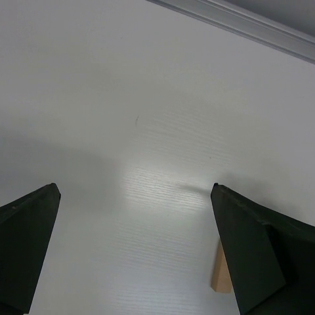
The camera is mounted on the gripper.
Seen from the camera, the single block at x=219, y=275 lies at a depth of 37.1 cm.
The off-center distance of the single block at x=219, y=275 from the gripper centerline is 11.5 cm right.
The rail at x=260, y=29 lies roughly 39.1 cm from the fingertips.
